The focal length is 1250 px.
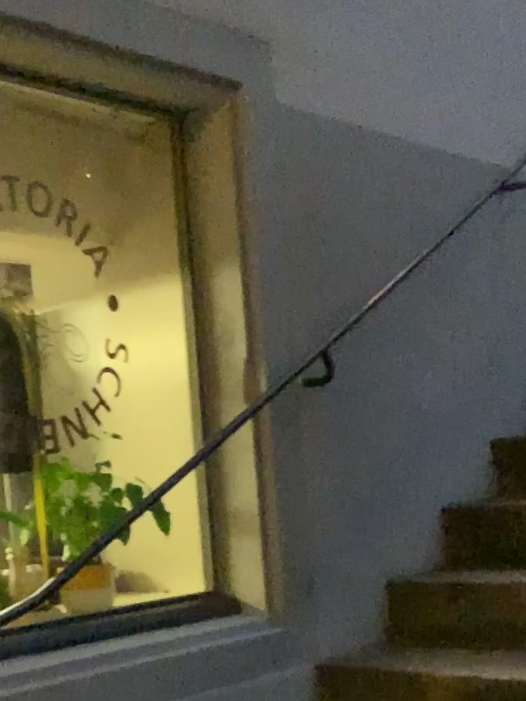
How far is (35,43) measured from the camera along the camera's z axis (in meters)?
2.64

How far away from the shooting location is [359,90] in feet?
11.5

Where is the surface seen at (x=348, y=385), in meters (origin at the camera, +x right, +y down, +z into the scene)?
(0.22, 0.09, 3.29)

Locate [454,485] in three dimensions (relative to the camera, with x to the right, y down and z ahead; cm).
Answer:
(55, 39, 364)

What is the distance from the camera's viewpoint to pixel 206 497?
3046 mm

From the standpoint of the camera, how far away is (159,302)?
10.8 ft

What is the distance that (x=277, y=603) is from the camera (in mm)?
2974

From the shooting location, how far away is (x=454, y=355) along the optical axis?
12.2 ft

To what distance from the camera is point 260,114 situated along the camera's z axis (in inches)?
123

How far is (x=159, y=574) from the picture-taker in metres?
3.18

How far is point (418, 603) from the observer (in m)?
3.22

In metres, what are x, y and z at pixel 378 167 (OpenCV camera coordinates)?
(0.31, -0.49, 3.51)
